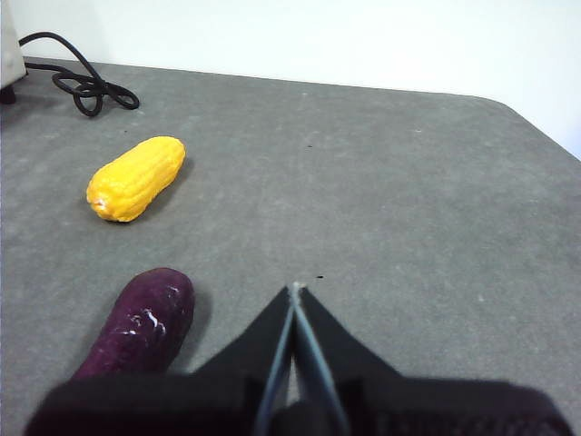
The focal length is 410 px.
Find a yellow ridged fruit and give the pixel.
column 136, row 179
Where in the image do you see the table, and how far from the camera (in cm)?
column 435, row 199, 43.5 cm
quick q: pixel column 428, row 100 under 100 cm from the cam? Yes or no?
Yes
At which pixel can you see the dark purple oblong vegetable, and how far away, in cm?
column 142, row 323, 21.0 cm
